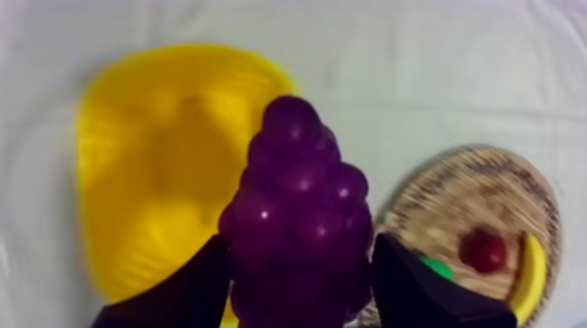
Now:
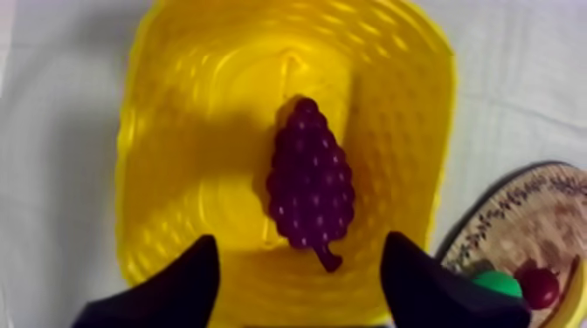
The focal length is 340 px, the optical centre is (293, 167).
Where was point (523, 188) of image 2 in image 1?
[435, 178]
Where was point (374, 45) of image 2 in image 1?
[251, 85]
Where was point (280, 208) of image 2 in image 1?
moved
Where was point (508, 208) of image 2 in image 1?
[424, 198]
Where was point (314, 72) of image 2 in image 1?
[220, 115]
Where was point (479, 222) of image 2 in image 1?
[395, 216]
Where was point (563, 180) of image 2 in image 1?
[481, 162]
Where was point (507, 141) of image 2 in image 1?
[409, 138]
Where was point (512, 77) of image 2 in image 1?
[403, 80]
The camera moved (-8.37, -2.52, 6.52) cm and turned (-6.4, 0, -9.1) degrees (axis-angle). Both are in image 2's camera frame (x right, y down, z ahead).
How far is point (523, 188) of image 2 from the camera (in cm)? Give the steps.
In image 1: (435, 178)
Lens distortion: too large to triangulate
Depth ≈ 29.8 cm
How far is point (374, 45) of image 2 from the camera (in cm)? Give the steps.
In image 1: (251, 85)
Lens distortion: too large to triangulate
Depth ≈ 23.7 cm
